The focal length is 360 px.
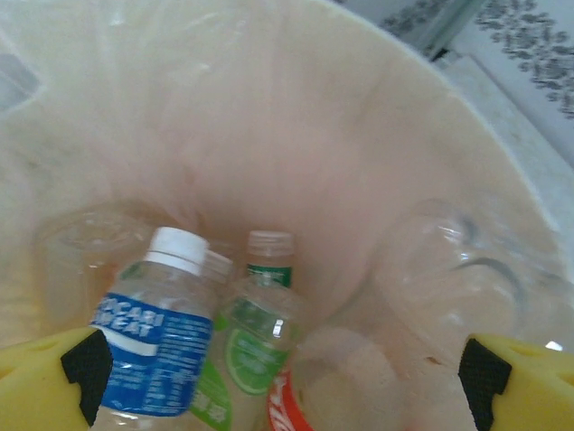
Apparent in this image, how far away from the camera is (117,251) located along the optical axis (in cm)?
24.1

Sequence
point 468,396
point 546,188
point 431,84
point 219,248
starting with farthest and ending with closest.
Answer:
point 546,188 > point 219,248 > point 431,84 > point 468,396

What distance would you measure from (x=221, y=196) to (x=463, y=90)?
45.4cm

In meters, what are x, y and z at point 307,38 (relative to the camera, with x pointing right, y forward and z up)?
(0.009, 0.148, 0.073)

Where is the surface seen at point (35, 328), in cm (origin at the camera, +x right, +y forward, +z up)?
(-17.0, 23.4, -7.6)

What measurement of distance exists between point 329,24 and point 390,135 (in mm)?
53

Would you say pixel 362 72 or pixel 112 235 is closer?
pixel 362 72

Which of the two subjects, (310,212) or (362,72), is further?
(310,212)

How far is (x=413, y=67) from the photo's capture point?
14.2cm

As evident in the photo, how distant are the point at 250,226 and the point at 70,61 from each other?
18.7 centimetres

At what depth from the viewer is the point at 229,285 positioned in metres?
0.272

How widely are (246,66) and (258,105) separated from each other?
2.4cm

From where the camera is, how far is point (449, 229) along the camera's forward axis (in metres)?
0.143

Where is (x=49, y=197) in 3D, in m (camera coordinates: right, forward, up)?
(-0.136, 0.200, 0.010)

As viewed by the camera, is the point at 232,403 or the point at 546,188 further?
the point at 546,188

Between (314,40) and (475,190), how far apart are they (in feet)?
0.298

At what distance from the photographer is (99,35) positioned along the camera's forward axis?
13.6 centimetres

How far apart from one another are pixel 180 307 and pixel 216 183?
10.5cm

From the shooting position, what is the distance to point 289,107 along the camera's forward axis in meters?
0.179

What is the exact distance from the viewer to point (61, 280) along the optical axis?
0.228 m

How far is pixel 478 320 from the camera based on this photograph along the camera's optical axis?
12.9 centimetres

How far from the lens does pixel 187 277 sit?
0.185 metres

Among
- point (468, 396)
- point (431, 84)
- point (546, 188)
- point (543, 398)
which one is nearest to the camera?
point (543, 398)
